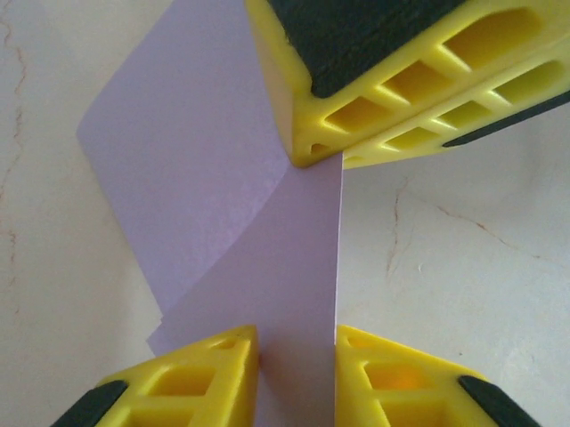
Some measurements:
Between the surface at (329, 386) and the surface at (126, 210), the one more in the foreground is the surface at (329, 386).
The Euclidean distance from the surface at (329, 386) to the surface at (414, 111) measures 2.7 in.
From the lens, the surface at (414, 111) is about 2.4 in away.
In camera coordinates, the surface at (126, 141) has a depth of 6.2 in.
Relative to the camera, the surface at (453, 214) is deeper than the surface at (70, 343) by 0.8 in.
